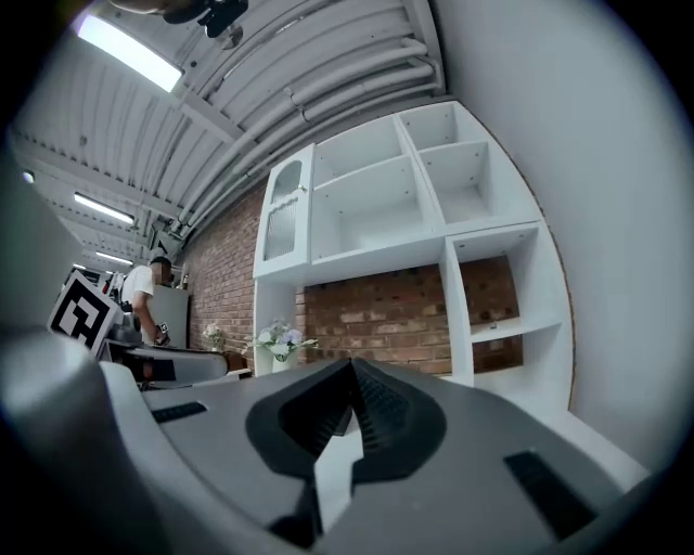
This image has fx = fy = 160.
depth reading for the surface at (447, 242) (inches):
14.3
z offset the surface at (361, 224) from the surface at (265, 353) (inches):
7.2
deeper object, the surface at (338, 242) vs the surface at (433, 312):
surface at (338, 242)
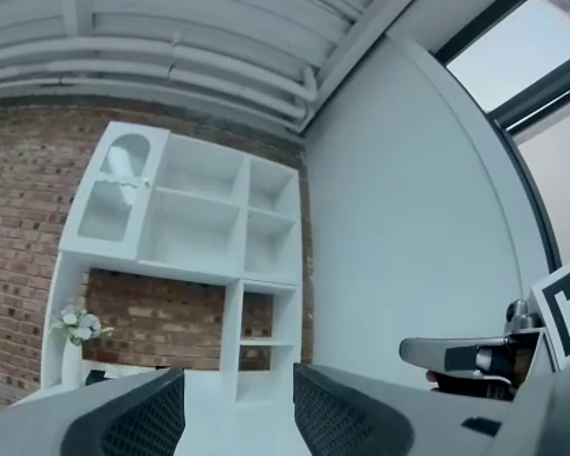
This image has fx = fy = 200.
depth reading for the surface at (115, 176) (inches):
25.0
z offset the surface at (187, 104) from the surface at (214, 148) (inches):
15.5
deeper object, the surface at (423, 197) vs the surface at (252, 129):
surface at (252, 129)
